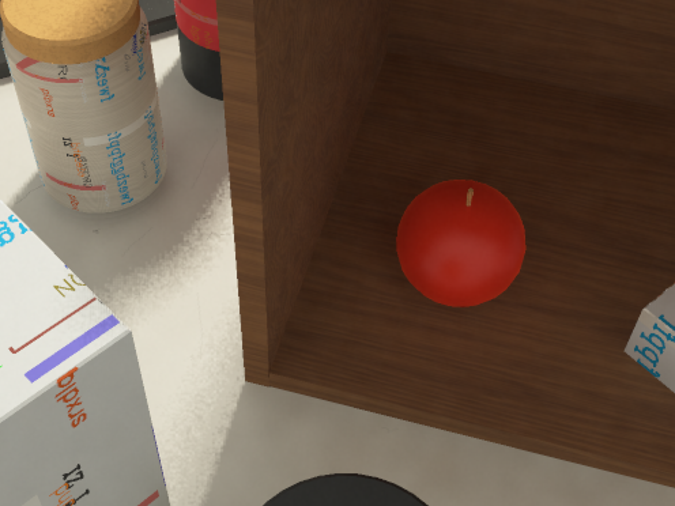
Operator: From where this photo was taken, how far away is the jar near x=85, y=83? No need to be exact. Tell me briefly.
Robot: 51 cm, roughly.
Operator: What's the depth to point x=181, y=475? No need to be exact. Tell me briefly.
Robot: 49 cm from the camera.
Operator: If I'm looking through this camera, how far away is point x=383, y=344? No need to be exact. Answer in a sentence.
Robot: It's roughly 52 cm from the lens.
